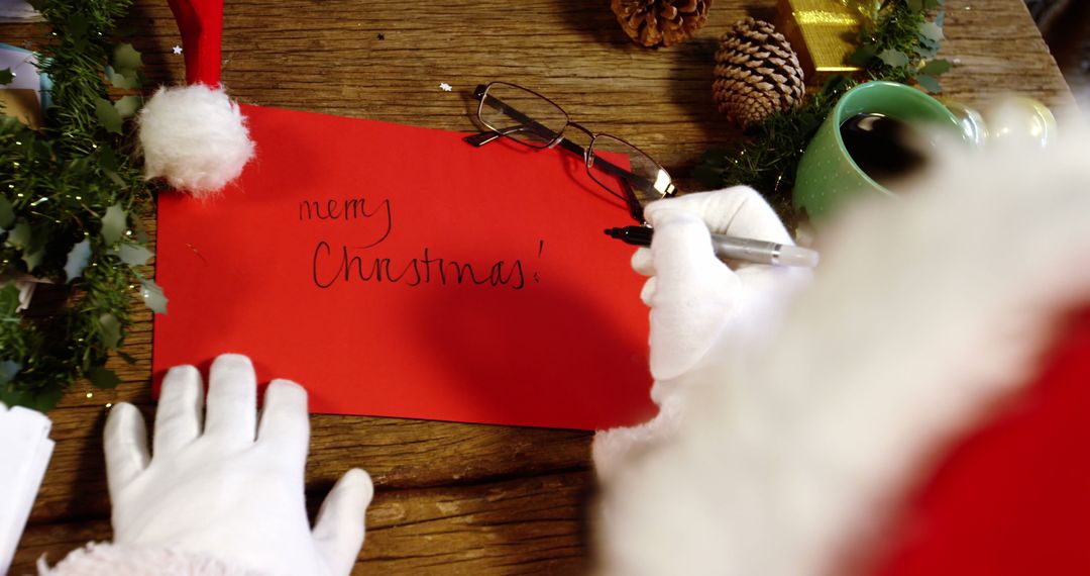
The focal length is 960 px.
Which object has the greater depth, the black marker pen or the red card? red card
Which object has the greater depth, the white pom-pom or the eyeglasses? eyeglasses
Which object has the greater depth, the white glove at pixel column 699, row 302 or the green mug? green mug
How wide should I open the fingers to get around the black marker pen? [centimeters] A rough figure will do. 1
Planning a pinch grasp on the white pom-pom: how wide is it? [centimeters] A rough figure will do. 7
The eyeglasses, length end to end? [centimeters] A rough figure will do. 15
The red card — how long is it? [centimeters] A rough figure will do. 30
